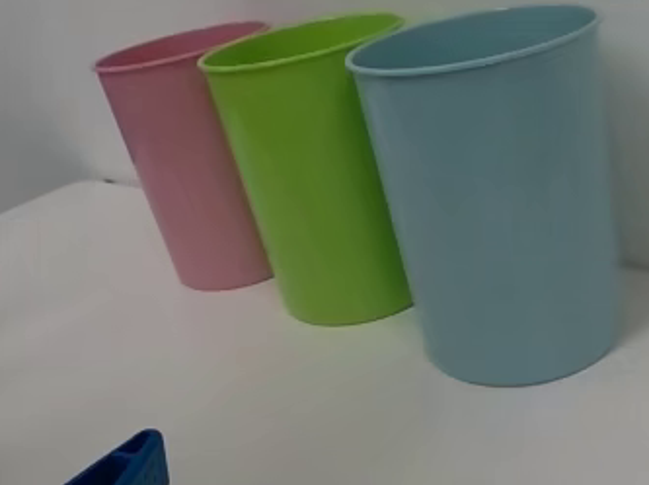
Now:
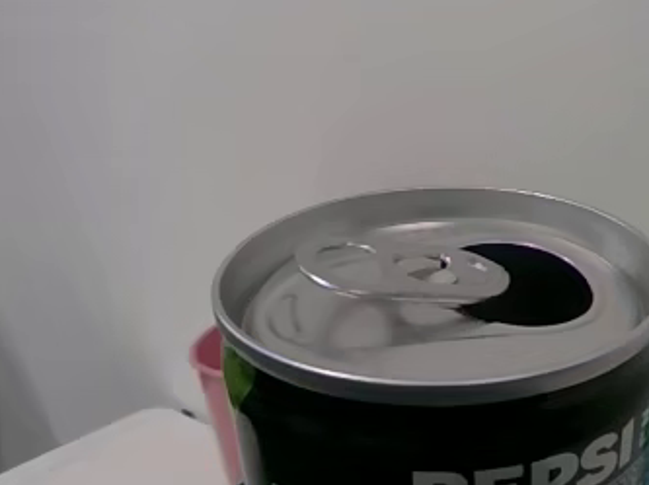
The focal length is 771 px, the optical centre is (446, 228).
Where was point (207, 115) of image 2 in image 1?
out of view
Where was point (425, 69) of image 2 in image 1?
out of view
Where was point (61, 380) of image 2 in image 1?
out of view
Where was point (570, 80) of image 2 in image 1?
out of view
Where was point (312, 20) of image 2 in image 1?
out of view
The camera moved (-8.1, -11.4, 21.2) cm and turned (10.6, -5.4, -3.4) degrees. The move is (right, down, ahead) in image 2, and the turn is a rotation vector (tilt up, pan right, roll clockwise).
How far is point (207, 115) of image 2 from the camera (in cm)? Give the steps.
In image 1: out of view, so can't triangulate
Depth ~ 74.4 cm
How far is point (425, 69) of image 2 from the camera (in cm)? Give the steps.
In image 1: out of view, so can't triangulate
Depth ~ 53.6 cm
